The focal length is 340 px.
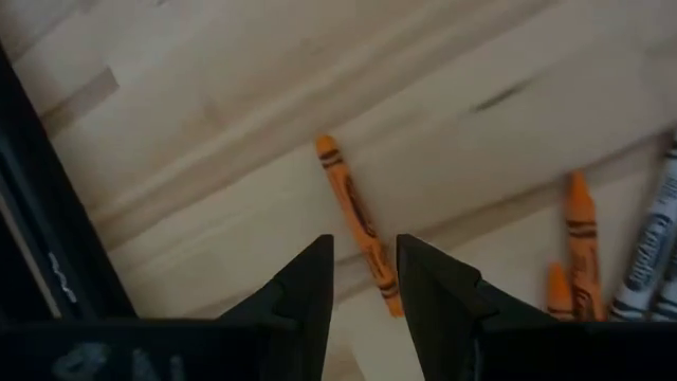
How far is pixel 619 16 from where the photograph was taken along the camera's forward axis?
0.125 meters

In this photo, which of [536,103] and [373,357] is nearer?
[536,103]

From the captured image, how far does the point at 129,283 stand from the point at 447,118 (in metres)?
0.183

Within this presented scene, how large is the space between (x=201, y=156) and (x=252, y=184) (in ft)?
0.098

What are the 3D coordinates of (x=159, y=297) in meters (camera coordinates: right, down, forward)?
(-0.097, 0.055, 0.181)

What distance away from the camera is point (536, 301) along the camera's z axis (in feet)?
0.466

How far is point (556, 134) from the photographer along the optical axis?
0.134 m

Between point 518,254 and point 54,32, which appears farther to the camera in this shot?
point 54,32

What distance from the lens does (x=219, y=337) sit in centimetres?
3.3

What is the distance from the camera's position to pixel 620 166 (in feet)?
0.427

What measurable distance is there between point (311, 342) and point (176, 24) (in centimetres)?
16.4

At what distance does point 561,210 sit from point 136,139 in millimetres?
199

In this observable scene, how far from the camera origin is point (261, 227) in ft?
0.540

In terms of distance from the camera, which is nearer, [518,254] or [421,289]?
[421,289]

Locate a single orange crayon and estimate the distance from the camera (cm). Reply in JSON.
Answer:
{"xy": [355, 212], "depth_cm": 15.0}

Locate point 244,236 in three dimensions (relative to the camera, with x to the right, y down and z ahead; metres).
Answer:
(-0.047, 0.021, 0.167)

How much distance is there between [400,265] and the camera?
99 millimetres

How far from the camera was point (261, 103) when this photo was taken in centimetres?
15.8
